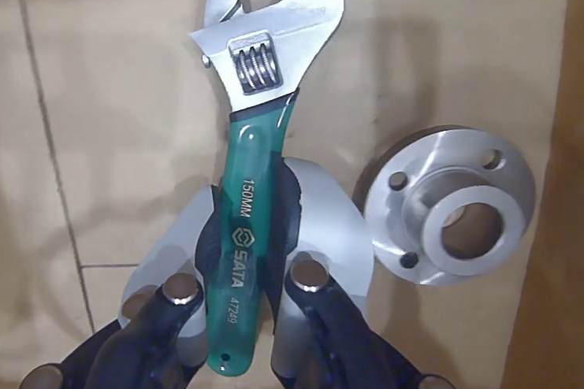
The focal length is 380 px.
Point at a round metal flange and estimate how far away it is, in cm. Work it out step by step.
Position in the image: (428, 183)
Edge pixels: (429, 132), (473, 276)
Apparent size = sqrt((473 - 429)^2 + (276 - 132)^2) = 151 px
Real size ≈ 4.6 cm
Distance from the camera = focal length * real size / apparent size = 380 * 4.6 / 151 = 11.6 cm
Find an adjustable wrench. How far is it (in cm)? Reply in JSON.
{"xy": [264, 42], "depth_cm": 10.9}
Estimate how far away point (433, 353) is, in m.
0.153
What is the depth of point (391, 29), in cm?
11.3
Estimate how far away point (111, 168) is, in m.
0.139
